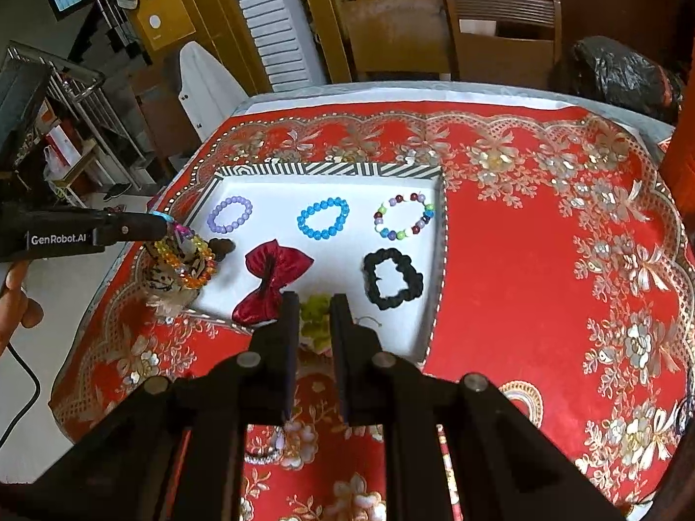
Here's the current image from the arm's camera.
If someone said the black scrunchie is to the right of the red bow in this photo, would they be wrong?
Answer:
no
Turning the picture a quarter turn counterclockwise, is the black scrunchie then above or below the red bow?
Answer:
above
